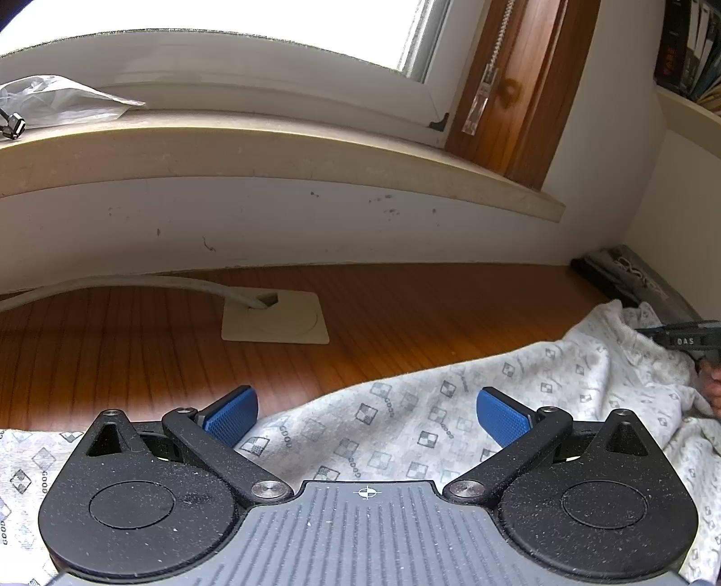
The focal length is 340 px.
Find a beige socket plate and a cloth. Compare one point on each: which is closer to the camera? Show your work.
Beige socket plate: at (294, 320), depth ≈ 22.3 cm
Cloth: at (409, 426), depth ≈ 15.5 cm
Compare the depths: 15.5 < 22.3
Closer: cloth
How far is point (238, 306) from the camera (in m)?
0.218
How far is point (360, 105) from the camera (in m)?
0.315
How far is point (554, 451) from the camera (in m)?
0.081
